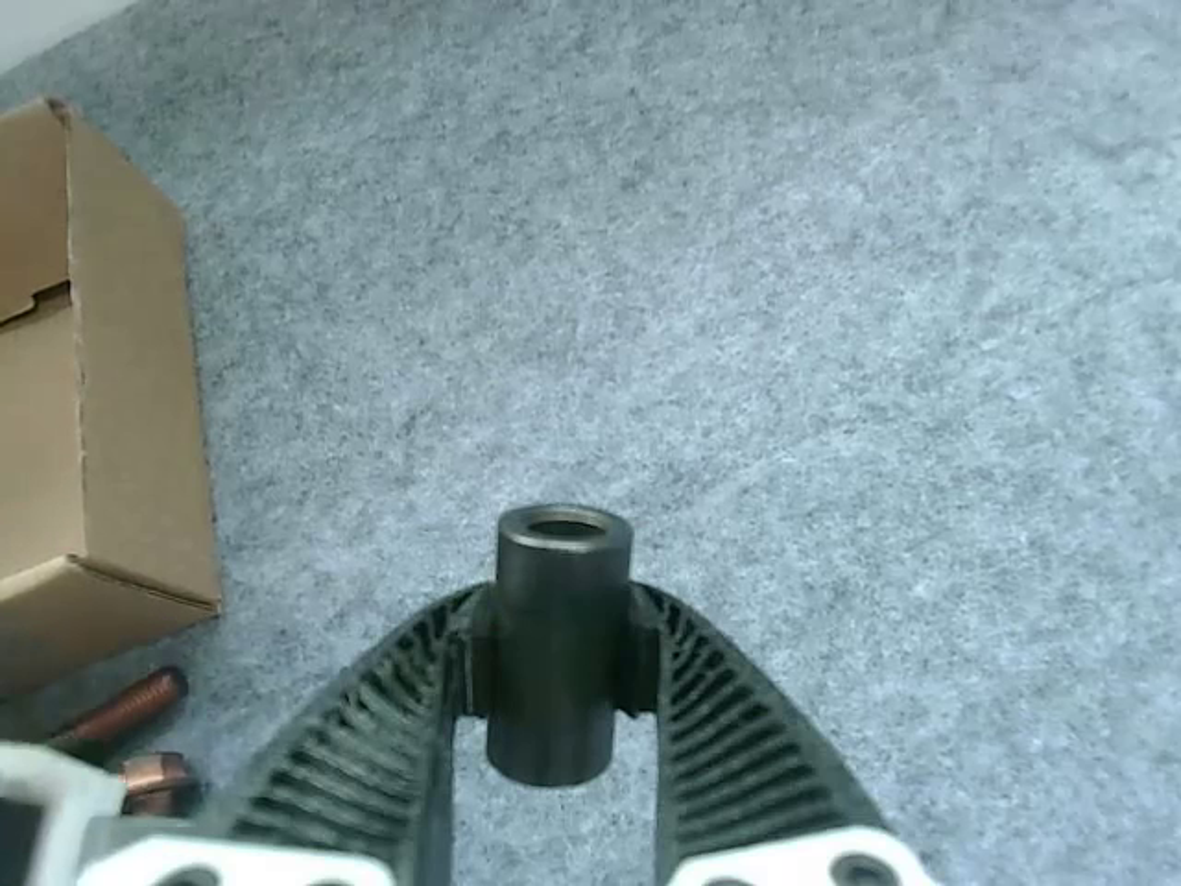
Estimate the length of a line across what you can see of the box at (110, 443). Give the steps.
True size: about 15.5 cm
Endpoints: (110, 144), (110, 652)
Size in the image = 652 - 144 = 508 px
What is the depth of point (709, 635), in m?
0.106
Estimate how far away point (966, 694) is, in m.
0.184
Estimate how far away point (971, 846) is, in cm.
17.3
